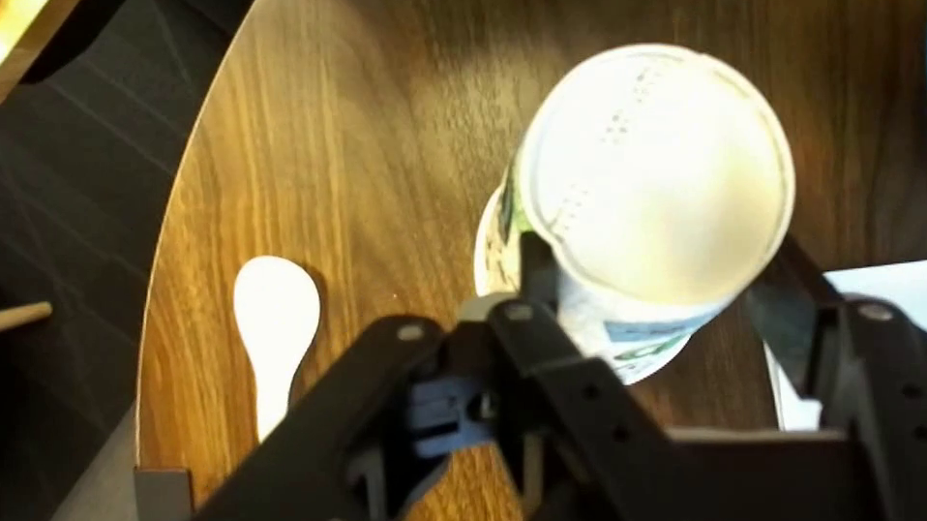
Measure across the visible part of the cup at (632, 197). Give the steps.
Real size: about 5.9 cm
Edges: (526, 132), (757, 273)
Size in the image = sqrt((757 - 526)^2 + (273 - 132)^2) = 271 px
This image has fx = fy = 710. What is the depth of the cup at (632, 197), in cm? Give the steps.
Distance from the camera = focal length * real size / size in the image = 710 * 5.9 / 271 = 15.5 cm
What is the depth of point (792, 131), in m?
0.281
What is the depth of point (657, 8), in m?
0.282
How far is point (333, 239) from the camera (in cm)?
30.4
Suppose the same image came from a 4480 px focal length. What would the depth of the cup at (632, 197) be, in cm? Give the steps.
Distance from the camera = focal length * real size / size in the image = 4480 * 5.9 / 271 = 97.5 cm
